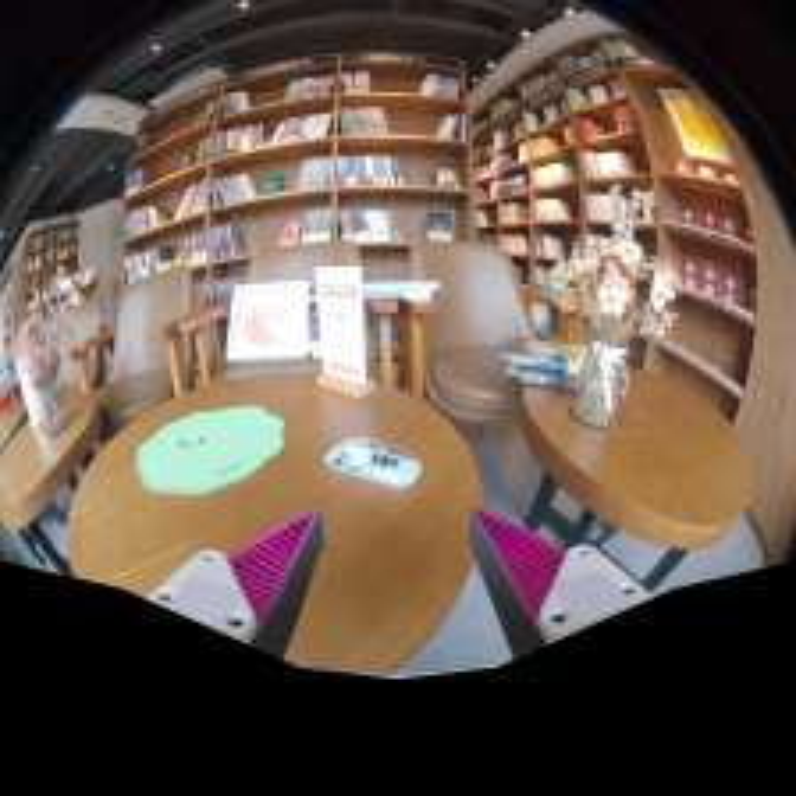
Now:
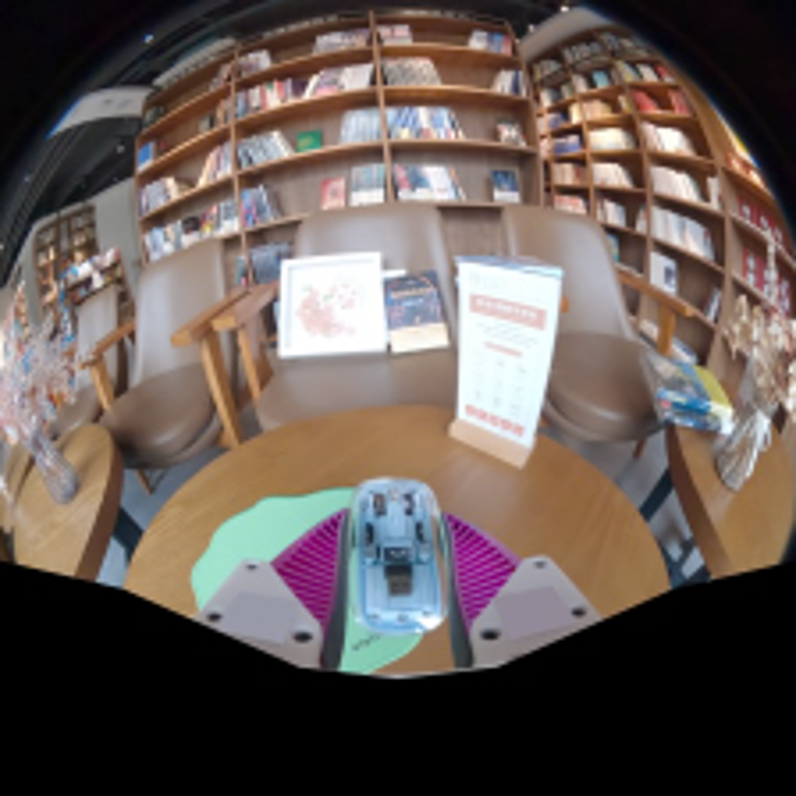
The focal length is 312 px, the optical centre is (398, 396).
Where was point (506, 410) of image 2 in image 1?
[347, 359]
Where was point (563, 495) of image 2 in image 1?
[385, 411]
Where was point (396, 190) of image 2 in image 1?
[340, 232]
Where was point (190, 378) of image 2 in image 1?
[156, 377]
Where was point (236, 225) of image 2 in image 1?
[204, 258]
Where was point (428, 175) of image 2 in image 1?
[369, 219]
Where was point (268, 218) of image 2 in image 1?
[231, 253]
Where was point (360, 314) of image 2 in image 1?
[290, 329]
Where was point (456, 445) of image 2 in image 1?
[319, 388]
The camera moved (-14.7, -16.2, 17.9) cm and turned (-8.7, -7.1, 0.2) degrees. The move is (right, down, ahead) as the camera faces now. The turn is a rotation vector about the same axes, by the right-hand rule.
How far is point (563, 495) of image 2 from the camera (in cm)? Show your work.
Same point in image 1: (385, 411)
Lens distortion: too large to triangulate
Estimated depth ≈ 30.4 cm
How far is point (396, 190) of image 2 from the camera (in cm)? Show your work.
Same point in image 1: (340, 232)
Lens distortion: too large to triangulate
Estimated depth ≈ 144.3 cm
